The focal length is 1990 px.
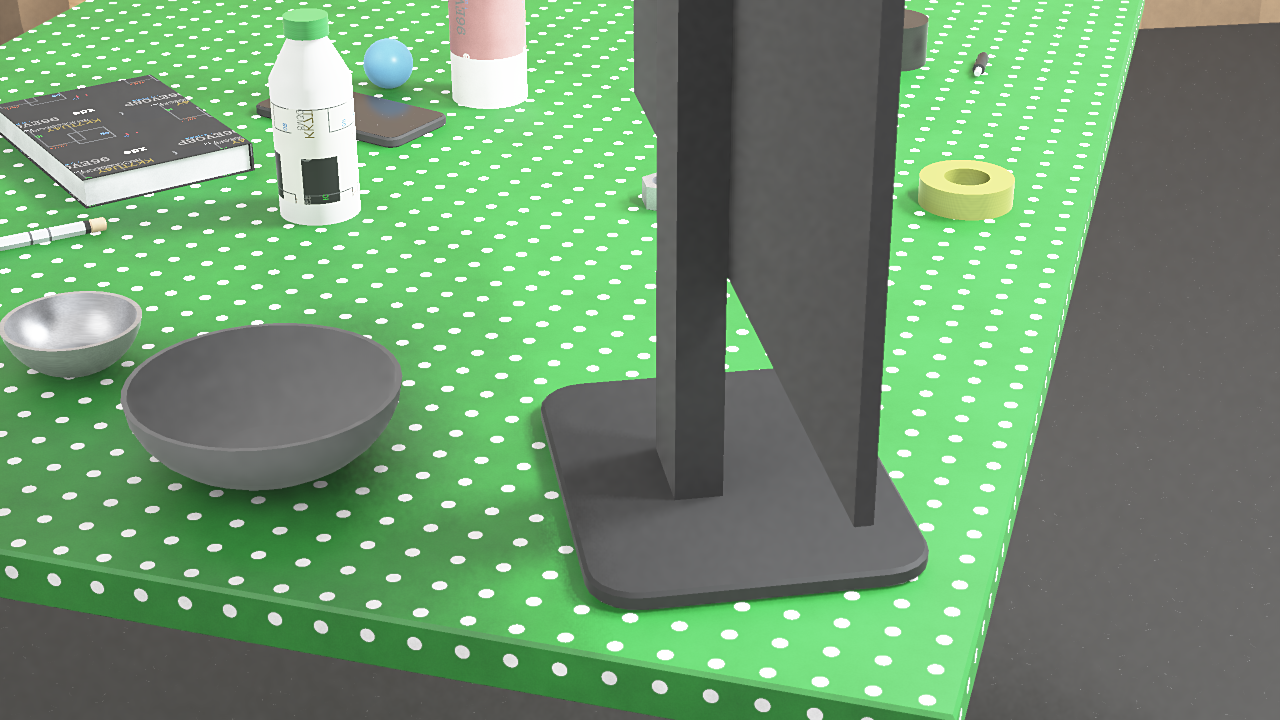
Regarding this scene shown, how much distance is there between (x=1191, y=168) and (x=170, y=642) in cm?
238.3

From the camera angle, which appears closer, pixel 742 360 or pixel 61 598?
pixel 61 598

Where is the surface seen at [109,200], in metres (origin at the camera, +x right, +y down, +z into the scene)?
(-0.372, -0.112, 1.394)

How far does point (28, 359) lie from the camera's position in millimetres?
1132

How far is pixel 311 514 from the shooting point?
40.09 inches

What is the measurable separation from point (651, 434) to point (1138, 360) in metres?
2.33

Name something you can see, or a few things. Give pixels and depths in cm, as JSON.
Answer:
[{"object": "ball", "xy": [388, 63], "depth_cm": 158.4}, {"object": "plug", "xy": [980, 64], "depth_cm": 163.2}]

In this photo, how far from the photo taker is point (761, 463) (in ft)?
3.43

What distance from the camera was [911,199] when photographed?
1.40m

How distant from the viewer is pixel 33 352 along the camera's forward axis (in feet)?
3.69

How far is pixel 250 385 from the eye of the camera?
1.11 metres

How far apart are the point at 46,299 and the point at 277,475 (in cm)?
26.8

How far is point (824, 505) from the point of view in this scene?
1006mm

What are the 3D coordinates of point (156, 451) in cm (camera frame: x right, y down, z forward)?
(-24.5, 4.6, 100.8)

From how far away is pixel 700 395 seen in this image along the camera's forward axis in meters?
0.99

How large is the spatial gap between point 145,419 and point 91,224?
0.33 metres

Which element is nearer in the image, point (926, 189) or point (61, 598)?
point (61, 598)

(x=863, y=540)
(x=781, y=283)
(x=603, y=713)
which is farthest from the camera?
(x=603, y=713)
